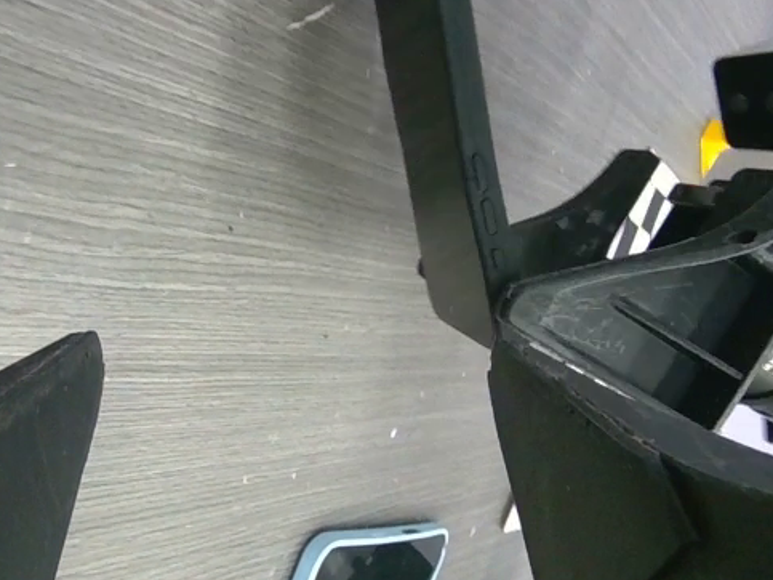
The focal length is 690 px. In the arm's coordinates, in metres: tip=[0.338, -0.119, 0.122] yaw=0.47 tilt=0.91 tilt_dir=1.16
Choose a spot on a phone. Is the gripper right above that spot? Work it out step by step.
Phone: at (364, 577)
Spot straight below the gripper: (61, 242)
Error right in the picture ≈ 0.159 m
Error up in the picture ≈ -0.244 m
Picture right, in the arm's axes = (cos(yaw), sin(yaw)) = (cos(0.47), sin(0.47)) = (0.892, 0.453)
Picture up, in the arm's axes = (-sin(yaw), cos(yaw)) = (-0.453, 0.892)
Move = error right × picture right + error up × picture up = 0.159 × (0.892, 0.453) + (-0.244) × (-0.453, 0.892) = (0.252, -0.146) m
New position = tip + move = (0.338, -0.119) + (0.252, -0.146) = (0.590, -0.265) m
Length of the move = √(0.252² + (-0.146)²) = 0.291 m
Lined up (within 0.02 m)? 0.291 ≥ 0.02, so no
